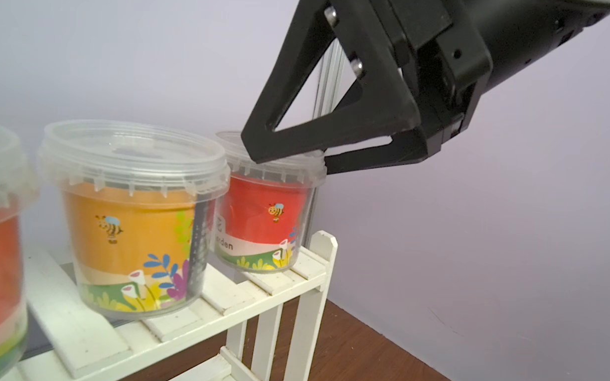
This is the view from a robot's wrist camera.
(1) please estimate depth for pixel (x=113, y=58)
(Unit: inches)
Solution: 17.9 inches
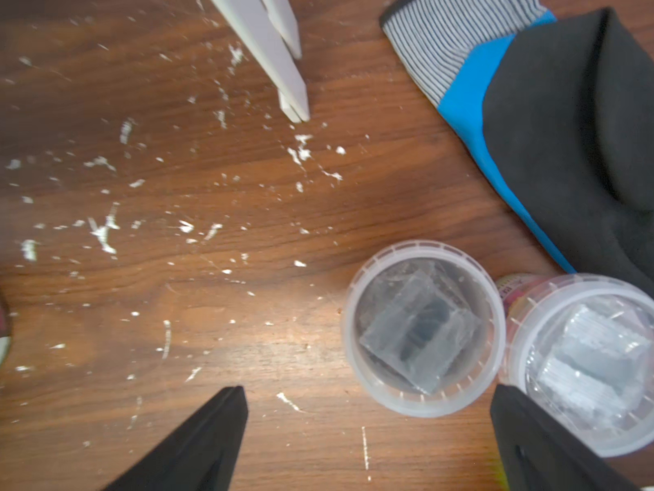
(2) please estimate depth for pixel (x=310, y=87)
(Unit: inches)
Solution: 7.2 inches
